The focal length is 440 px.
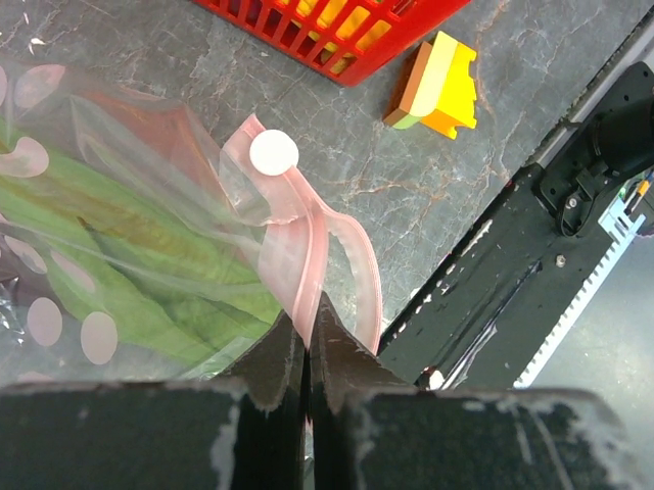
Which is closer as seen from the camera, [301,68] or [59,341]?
[59,341]

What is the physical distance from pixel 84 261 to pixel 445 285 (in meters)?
0.281

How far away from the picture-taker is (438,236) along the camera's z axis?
14.94 inches

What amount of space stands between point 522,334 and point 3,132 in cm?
44.0

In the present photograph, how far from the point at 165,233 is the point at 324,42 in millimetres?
176

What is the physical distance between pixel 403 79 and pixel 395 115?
3.7 cm

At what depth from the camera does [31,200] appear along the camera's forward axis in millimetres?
299

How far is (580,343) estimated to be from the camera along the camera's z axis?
412 mm

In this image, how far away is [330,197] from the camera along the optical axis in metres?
0.353

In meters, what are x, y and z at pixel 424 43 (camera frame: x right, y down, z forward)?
(0.078, -0.163, 0.357)

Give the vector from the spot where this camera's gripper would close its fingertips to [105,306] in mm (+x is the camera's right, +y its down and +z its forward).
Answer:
(-149, 24, 155)

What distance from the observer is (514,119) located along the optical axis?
16.30 inches

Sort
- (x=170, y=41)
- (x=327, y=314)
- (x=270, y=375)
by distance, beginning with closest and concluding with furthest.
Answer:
(x=270, y=375) < (x=327, y=314) < (x=170, y=41)

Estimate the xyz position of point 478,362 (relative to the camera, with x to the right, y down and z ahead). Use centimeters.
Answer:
(12.9, 10.0, 37.7)

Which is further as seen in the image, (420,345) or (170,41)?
(420,345)

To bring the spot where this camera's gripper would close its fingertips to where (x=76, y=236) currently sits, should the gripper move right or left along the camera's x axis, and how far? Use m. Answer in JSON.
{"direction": "left", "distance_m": 0.171}

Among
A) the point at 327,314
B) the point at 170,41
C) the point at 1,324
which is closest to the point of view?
the point at 327,314

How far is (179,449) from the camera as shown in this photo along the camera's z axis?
0.030 metres

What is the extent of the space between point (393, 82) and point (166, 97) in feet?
0.614

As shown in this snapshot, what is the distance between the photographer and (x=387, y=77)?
0.377 m

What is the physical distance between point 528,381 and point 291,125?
301 millimetres

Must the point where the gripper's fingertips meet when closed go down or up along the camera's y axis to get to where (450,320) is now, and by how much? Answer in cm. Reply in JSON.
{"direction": "down", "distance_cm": 4.4}

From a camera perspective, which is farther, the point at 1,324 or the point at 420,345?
the point at 420,345

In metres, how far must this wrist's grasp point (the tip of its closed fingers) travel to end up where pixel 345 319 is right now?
0.203

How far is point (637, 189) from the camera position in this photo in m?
0.451

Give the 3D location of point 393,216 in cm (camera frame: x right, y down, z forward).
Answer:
(5.5, -2.3, 36.8)

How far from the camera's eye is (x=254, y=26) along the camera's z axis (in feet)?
1.047
